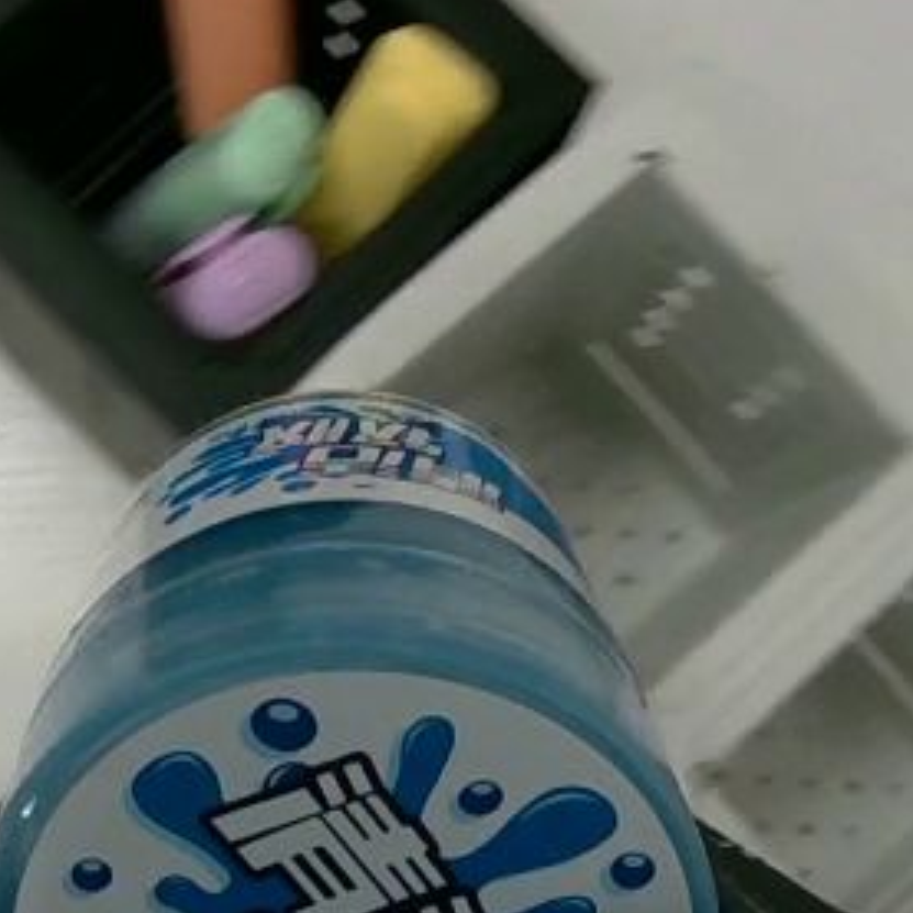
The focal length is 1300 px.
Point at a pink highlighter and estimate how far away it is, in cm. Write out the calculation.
Location: (242, 275)
Edge pixels: (181, 318), (301, 232)
Size in the image = sqrt((301 - 181)^2 + (318 - 232)^2) = 148 px
Actual size: about 2.7 cm
Depth = focal length * actual size / size in the image = 1300 * 2.7 / 148 = 23.7 cm
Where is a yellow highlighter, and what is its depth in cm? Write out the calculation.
Location: (420, 93)
Edge pixels: (341, 104), (424, 180)
Size in the image = sqrt((424 - 341)^2 + (180 - 104)^2) = 113 px
Actual size: about 2.2 cm
Depth = focal length * actual size / size in the image = 1300 * 2.2 / 113 = 25.3 cm
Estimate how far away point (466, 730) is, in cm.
9.8
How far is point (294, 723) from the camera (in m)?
0.10
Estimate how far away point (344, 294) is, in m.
0.24
